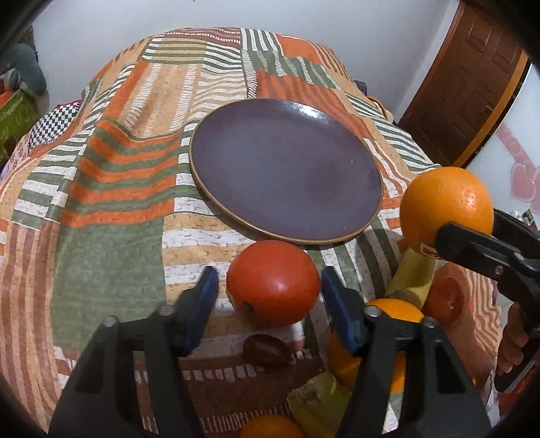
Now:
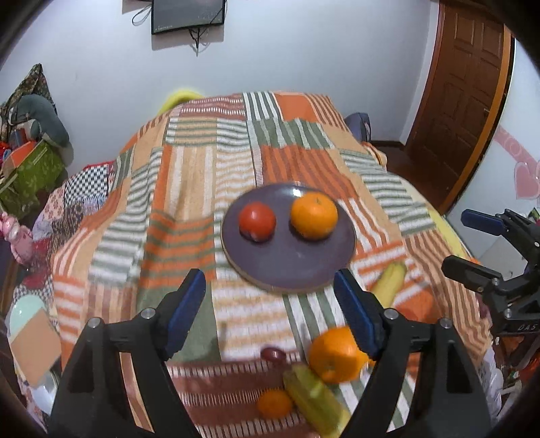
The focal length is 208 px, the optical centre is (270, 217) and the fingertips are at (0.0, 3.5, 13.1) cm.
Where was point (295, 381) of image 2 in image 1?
[316, 408]
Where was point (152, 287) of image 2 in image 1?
[80, 224]
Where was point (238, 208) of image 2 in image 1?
[220, 118]
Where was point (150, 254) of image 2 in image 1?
[86, 176]
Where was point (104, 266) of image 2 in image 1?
[31, 198]
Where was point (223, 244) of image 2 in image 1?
[191, 161]
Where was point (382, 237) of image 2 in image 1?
[407, 185]
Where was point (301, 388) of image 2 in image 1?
[321, 414]
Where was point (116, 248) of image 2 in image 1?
[49, 172]
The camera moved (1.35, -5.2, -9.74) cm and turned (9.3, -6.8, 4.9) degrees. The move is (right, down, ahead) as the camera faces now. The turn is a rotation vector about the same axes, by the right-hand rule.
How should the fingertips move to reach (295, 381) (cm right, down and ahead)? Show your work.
Same point in image 1: (316, 408)
Lens distortion: large, but it has little effect on this depth
Corrected for the turn = (316, 408) rotated by (-9.3, 6.8, -4.9) degrees = (377, 486)
Shift in y = 486 - 381 = 105 px
Pixels from centre = 486 - 217 = 269 px
Depth = (focal length × move down - pixels from centre × move ahead) / shift = (208 × (-5.2) - 269 × (-9.74)) / 105 = (-1081.6 - (-2620.06)) / 105 = 1538.46 / 105 = 14.7 cm
Right of the camera ≈ 2.3 cm
Down from the camera ≈ 15.3 cm
From the fingertips = (right, down, depth) - fingertips = (2.3, 15.3, 14.7) - (0.0, 3.5, 13.1) = (2.3, 11.8, 1.6) cm
Would closing now pinch that exact spot? no
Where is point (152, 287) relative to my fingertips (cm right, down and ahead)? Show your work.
Same point in image 1: (80, 224)
Lens distortion: too large to triangulate
Depth ≈ 23.0 cm
Right of the camera ≈ -15.5 cm
Down from the camera ≈ 9.2 cm
From the fingertips = (right, down, depth) - fingertips = (-15.5, 9.2, 23.0) - (0.0, 3.5, 13.1) = (-15.5, 5.7, 9.9) cm
Would closing now pinch that exact spot? no
